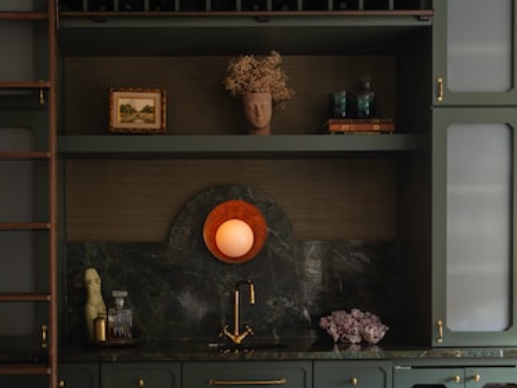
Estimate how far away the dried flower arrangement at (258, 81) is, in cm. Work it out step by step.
Opposite edges: (223, 80), (288, 80)
Real span ≈ 31.5 cm
Span in the image = 288 − 223 = 65 px
Focal length ≈ 800 px
Depth = focal length × real span ÷ span in the image = 800 × 31.5 ÷ 65 = 387.7 cm
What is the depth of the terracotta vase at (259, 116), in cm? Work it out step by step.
Opposite edges: (257, 92), (257, 134)
Real span ≈ 20.7 cm
Span in the image = 134 − 92 = 42 px
Depth = focal length × real span ÷ span in the image = 800 × 20.7 ÷ 42 = 394.3 cm
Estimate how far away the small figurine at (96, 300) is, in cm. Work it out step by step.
Opposite edges: (92, 267), (93, 340)
Real span ≈ 36.2 cm
Span in the image = √((93 − 92)² + (340 − 267)²) = 73 px
Depth = focal length × real span ÷ span in the image = 800 × 36.2 ÷ 73 = 396.7 cm
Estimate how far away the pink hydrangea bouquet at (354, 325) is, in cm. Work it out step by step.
Opposite edges: (320, 327), (388, 327)
Real span ≈ 33.9 cm
Span in the image = 388 − 320 = 68 px
Depth = focal length × real span ÷ span in the image = 800 × 33.9 ÷ 68 = 398.8 cm
